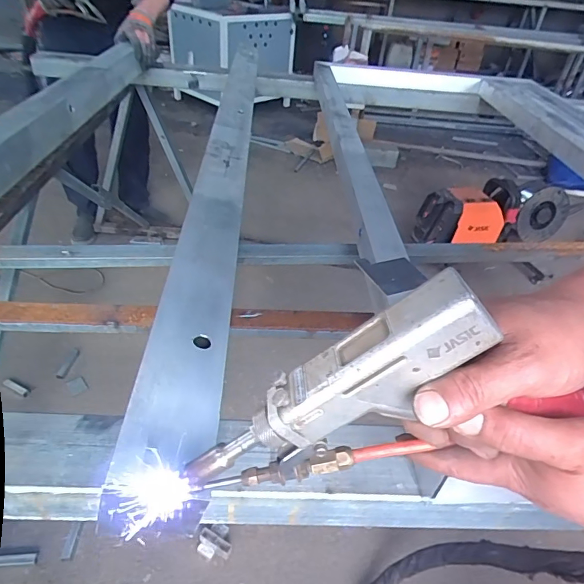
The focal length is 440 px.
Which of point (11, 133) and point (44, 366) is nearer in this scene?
point (11, 133)

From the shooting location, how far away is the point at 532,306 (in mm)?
242

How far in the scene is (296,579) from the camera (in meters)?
1.057

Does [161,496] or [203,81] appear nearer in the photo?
[161,496]

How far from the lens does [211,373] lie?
40.5cm

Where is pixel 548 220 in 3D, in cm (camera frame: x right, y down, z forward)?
(125.0, -34.9, 212.9)

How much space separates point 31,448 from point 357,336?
1.128 feet

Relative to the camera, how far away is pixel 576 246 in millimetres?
889

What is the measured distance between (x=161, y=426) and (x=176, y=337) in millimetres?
98

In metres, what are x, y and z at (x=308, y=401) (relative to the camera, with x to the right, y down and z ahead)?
(0.009, 0.061, 0.242)

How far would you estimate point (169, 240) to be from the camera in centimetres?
226.3

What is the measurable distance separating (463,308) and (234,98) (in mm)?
982

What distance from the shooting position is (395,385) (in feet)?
0.773

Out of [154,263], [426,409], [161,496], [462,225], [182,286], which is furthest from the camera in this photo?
[462,225]

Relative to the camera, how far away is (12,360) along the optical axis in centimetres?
146.1

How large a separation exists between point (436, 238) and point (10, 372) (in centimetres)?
180.1

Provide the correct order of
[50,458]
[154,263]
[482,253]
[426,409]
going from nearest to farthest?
[426,409], [50,458], [154,263], [482,253]

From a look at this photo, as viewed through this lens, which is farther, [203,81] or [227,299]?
[203,81]

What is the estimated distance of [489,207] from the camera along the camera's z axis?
2.000 meters

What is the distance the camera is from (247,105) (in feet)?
3.437

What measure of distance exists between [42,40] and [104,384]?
3.878 feet

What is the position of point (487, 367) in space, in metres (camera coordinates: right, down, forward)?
(0.101, 0.039, 0.226)

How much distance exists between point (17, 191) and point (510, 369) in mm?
1033
